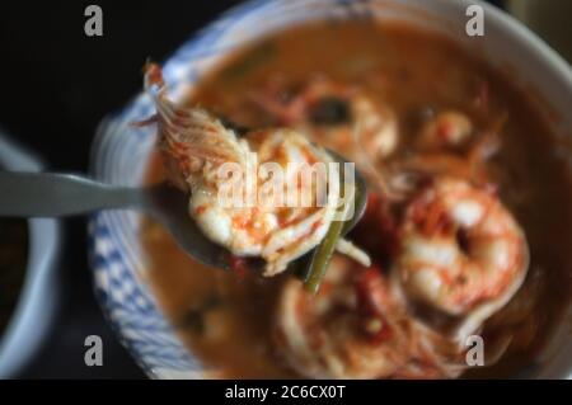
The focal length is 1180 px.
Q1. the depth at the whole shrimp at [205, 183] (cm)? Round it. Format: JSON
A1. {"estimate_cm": 29}

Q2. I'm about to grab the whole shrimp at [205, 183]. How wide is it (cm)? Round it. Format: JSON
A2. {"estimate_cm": 3}

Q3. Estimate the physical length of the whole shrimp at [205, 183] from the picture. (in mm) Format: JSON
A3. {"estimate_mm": 70}

